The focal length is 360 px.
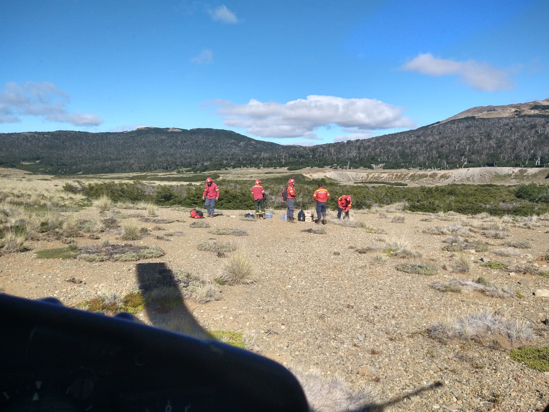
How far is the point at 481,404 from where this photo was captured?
11.6 feet

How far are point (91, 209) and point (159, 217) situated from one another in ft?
13.2

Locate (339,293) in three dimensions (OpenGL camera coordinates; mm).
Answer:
(1302, -1749, -7099)

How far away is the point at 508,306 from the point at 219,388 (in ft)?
23.5

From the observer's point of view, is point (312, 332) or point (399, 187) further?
point (399, 187)

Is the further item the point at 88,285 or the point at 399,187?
the point at 399,187

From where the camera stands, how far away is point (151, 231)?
1293 centimetres

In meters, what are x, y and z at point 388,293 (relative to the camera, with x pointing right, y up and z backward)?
(2.30, -1.76, -7.17)

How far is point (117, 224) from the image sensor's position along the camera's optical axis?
13.4m

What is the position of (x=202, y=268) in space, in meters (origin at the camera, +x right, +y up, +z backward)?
(-1.71, -1.50, -8.61)

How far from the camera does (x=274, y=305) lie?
21.0 feet

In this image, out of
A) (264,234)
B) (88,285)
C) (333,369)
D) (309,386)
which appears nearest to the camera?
(309,386)

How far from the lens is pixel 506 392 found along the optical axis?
3.73 meters

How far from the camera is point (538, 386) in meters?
3.84

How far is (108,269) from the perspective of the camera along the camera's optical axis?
787 cm

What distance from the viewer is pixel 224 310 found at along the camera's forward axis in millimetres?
6065

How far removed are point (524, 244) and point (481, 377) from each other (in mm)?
10262

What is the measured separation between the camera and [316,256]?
10144mm

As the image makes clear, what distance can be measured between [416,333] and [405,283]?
8.64ft

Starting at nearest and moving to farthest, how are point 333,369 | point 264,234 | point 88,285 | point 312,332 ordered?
point 333,369
point 312,332
point 88,285
point 264,234

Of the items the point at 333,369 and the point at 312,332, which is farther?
the point at 312,332

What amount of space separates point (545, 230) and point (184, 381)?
19973mm

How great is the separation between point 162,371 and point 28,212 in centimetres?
1514
